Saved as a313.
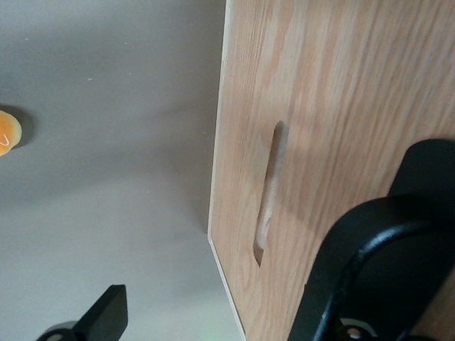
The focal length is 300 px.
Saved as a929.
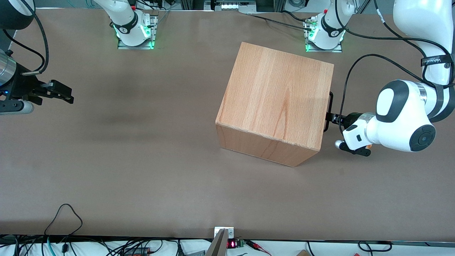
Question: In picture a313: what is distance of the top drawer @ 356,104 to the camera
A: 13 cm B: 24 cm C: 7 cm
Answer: A

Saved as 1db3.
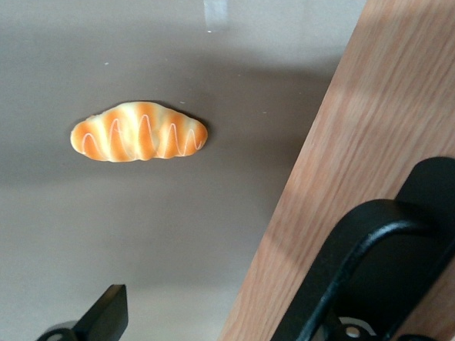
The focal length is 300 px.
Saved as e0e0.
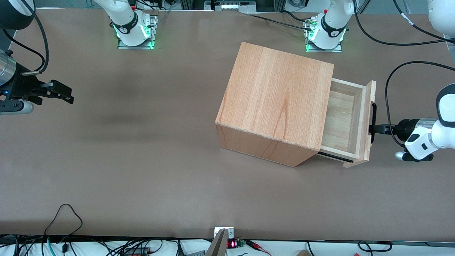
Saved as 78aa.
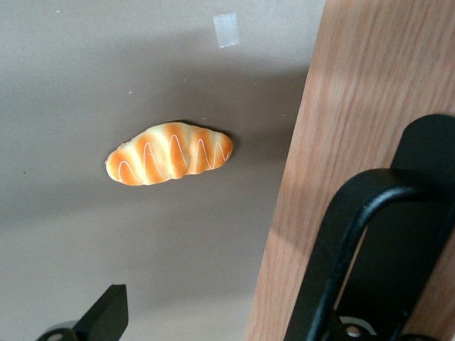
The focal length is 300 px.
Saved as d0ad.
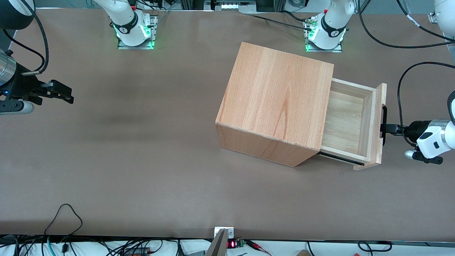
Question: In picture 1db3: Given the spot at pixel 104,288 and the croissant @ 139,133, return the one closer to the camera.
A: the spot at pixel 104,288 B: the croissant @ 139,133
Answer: B

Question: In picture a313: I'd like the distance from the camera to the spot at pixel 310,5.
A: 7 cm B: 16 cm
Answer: B

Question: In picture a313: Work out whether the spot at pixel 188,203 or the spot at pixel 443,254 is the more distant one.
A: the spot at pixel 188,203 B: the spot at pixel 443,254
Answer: A

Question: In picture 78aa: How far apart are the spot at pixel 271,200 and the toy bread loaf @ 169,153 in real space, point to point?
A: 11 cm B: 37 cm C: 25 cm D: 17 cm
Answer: D

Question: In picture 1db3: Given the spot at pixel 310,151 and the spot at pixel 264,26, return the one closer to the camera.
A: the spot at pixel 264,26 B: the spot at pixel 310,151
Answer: B

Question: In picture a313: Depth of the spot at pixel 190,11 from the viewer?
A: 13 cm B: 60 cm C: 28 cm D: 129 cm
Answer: C

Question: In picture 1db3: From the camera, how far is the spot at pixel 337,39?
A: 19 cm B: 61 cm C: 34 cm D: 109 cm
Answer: C

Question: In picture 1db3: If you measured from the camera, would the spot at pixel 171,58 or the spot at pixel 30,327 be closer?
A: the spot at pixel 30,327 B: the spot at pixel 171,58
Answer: B

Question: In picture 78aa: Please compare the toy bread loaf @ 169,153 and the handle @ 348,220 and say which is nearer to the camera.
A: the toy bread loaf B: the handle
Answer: B

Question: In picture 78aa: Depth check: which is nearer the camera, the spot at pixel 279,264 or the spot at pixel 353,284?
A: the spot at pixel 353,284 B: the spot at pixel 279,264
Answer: A

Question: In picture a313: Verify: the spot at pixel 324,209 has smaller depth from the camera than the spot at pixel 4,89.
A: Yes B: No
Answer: A

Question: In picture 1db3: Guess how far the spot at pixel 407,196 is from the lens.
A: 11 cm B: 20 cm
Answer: A

